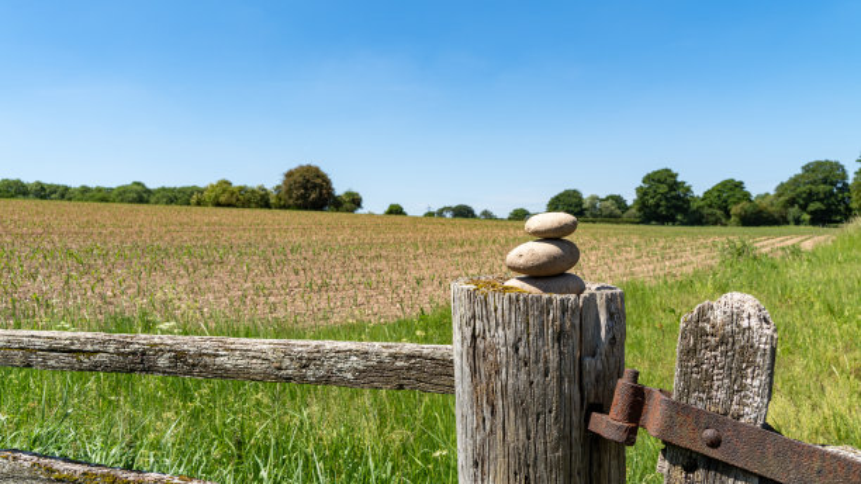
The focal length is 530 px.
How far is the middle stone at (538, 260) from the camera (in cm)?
161.0
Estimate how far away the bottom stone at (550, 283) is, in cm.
158.6
